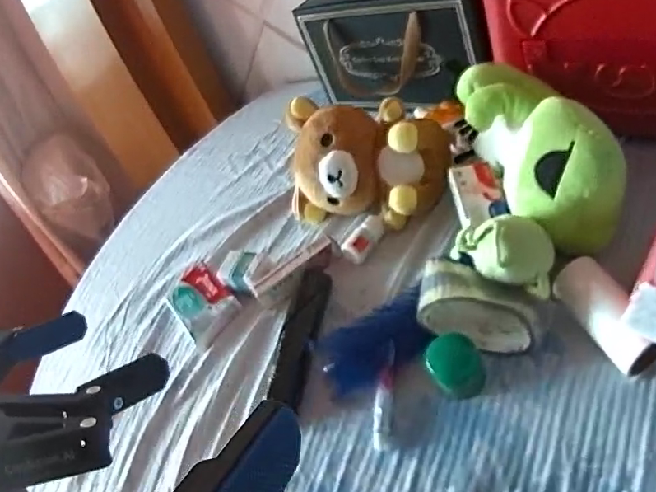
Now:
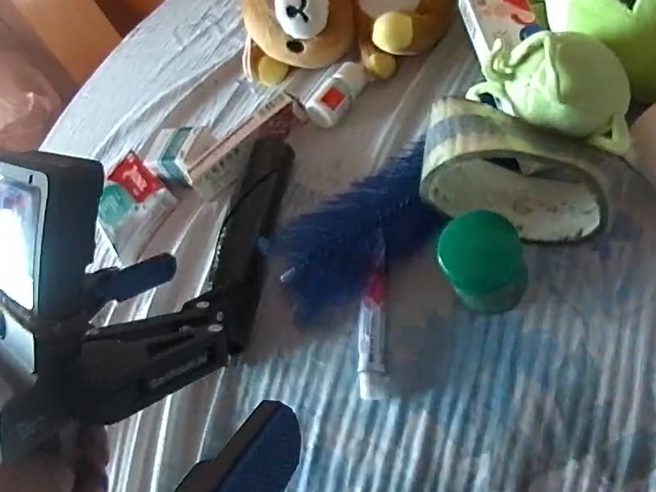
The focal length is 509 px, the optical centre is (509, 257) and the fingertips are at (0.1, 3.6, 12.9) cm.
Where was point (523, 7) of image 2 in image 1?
[492, 186]
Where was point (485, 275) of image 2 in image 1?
[455, 373]
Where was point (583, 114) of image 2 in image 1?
[517, 274]
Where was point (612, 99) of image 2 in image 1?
[538, 262]
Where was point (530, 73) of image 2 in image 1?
[484, 246]
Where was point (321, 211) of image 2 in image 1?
[352, 326]
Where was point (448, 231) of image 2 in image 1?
[433, 344]
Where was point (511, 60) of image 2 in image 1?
[474, 237]
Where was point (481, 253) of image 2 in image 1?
[453, 359]
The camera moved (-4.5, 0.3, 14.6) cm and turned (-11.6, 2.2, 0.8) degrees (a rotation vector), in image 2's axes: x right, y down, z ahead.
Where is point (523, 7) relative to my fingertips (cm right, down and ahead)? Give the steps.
Match in image 1: (492, 186)
Lens distortion: too large to triangulate
Estimated depth ≈ 30.0 cm
Right of the camera ≈ 0.9 cm
Down from the camera ≈ -16.1 cm
Offset = (right, down, depth) − fingertips = (0.9, -16.1, 30.0) − (0.1, 3.6, 12.9) = (0.8, -19.7, 17.1) cm
Between the fingers? no
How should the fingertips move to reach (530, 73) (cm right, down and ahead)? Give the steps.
Match in image 1: (484, 246)
Lens distortion: too large to triangulate
Estimated depth ≈ 23.3 cm
Right of the camera ≈ 1.0 cm
Down from the camera ≈ -8.8 cm
Offset = (right, down, depth) − fingertips = (1.0, -8.8, 23.3) − (0.1, 3.6, 12.9) = (0.9, -12.4, 10.4) cm
Between the fingers? no
